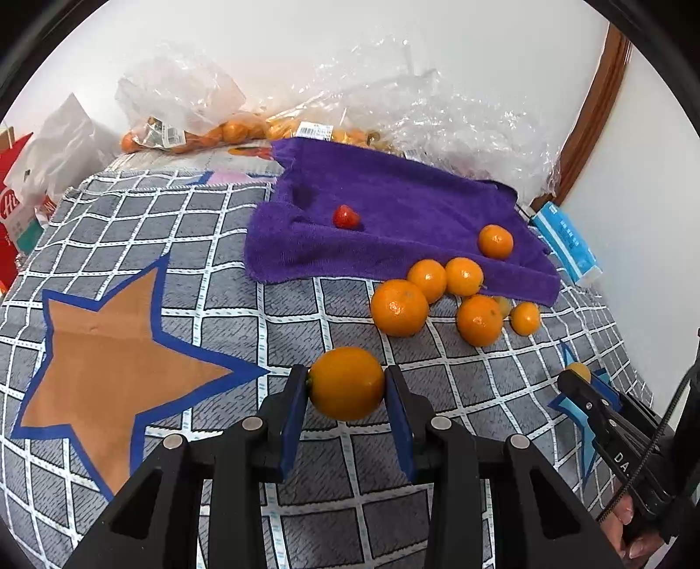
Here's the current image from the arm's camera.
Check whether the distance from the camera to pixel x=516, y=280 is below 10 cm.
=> no
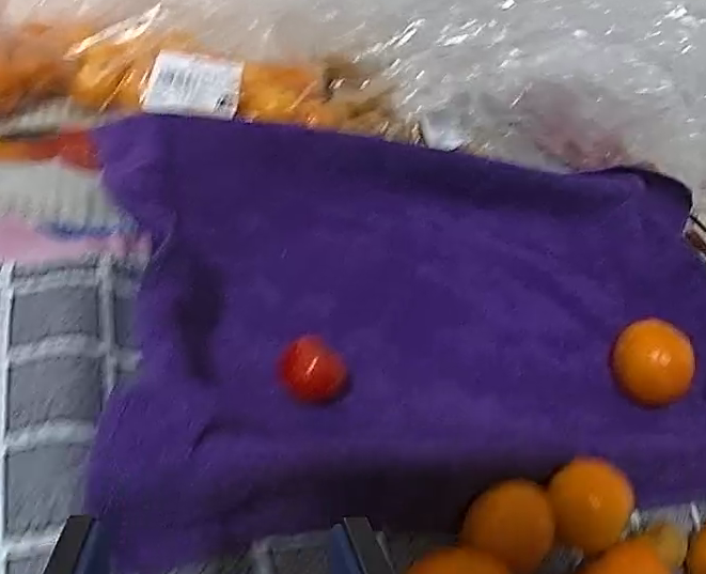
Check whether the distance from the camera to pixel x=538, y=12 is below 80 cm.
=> yes
